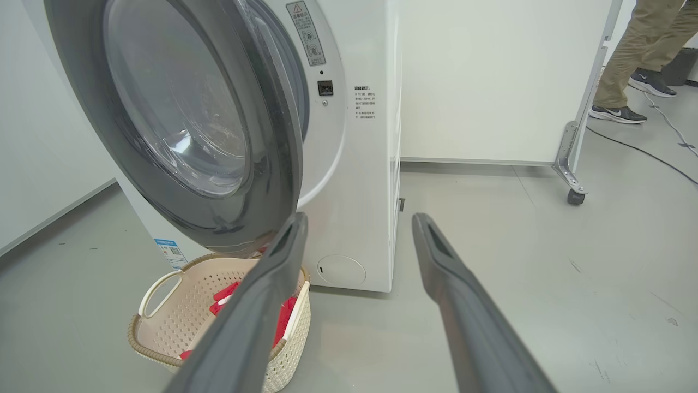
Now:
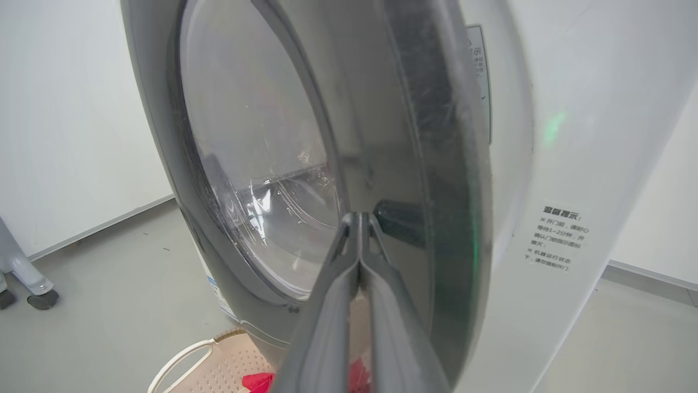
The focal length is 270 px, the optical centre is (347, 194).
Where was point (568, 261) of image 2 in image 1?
[373, 112]
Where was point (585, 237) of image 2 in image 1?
[375, 98]
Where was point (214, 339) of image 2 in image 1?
[181, 270]
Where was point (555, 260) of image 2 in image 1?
[368, 114]
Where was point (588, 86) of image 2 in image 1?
[351, 23]
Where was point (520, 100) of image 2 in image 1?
[329, 35]
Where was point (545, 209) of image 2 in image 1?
[355, 88]
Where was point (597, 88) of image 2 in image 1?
[355, 24]
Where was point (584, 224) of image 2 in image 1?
[372, 91]
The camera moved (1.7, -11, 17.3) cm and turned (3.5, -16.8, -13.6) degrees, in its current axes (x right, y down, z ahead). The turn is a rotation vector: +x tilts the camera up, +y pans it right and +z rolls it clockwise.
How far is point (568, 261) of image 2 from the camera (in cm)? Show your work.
In image 1: (373, 112)
Lens distortion: too large to triangulate
Depth by eye ≈ 17.4 cm
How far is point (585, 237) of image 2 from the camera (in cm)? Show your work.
In image 1: (375, 98)
Lens distortion: too large to triangulate
Depth by eye ≈ 16.4 cm
